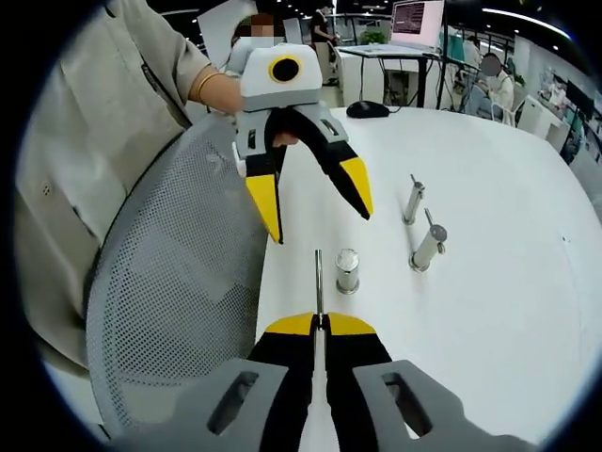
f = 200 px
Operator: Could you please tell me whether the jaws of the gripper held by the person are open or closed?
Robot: They are open.
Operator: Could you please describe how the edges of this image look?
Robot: The corners are dark and the view is curved, as with a fisheye lens.
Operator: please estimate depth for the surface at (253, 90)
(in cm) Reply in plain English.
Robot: The depth at the surface at (253, 90) is 13.5 cm.
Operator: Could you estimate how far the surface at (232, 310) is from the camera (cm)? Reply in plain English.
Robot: The surface at (232, 310) sits 24.3 cm from the camera.
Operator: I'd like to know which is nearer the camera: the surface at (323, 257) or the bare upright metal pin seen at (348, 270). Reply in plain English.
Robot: In this photo, of the surface at (323, 257) and the bare upright metal pin seen at (348, 270), the one closer to the camera is the bare upright metal pin seen at (348, 270).
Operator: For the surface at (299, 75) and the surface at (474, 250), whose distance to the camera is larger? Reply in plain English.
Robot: Of the surface at (299, 75) and the surface at (474, 250), the more distant from the viewpoint is the surface at (474, 250).
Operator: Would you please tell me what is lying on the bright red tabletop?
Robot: The tabletop is white, not red; metal cylindrical parts are on it.
